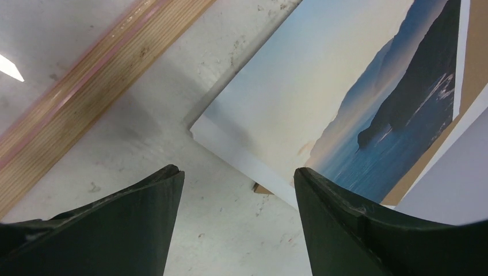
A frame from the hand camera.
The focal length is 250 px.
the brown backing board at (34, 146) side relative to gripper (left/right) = left
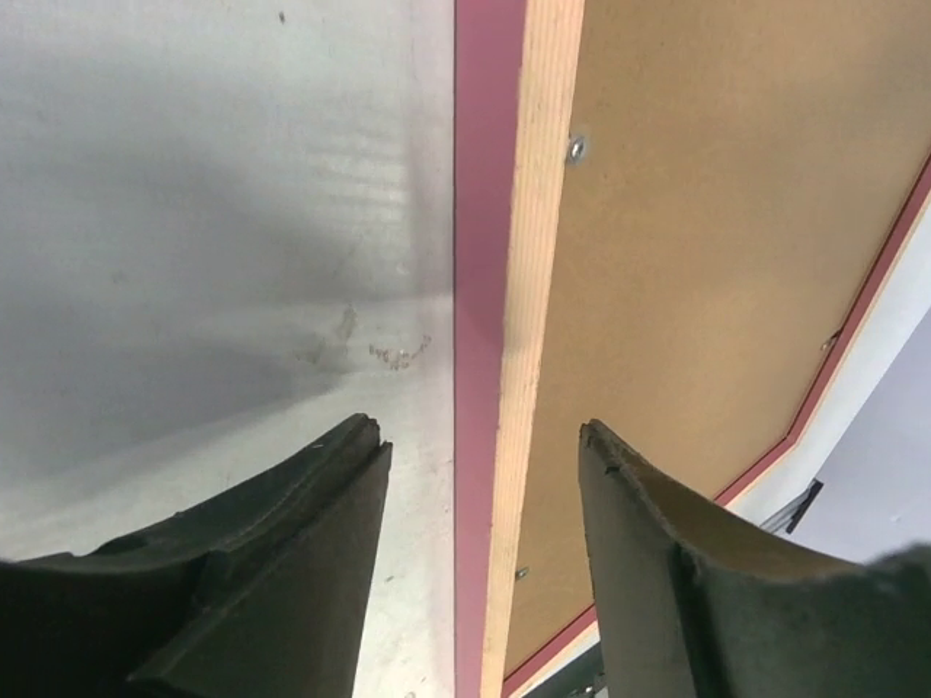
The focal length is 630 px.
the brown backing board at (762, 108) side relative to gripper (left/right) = right
